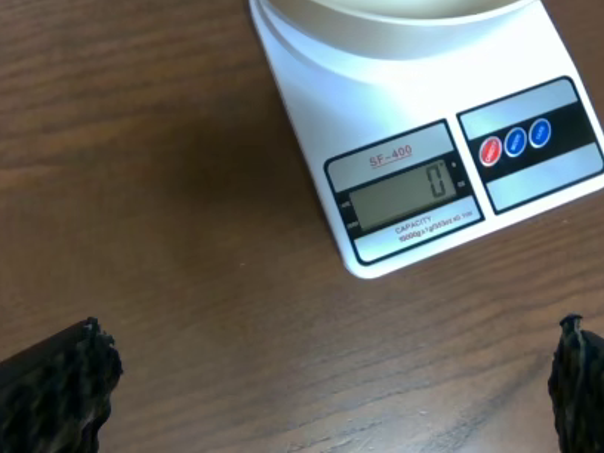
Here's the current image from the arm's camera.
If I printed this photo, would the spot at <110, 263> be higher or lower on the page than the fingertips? higher
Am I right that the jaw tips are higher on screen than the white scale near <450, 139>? no
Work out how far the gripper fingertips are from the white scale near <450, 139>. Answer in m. about 0.170 m
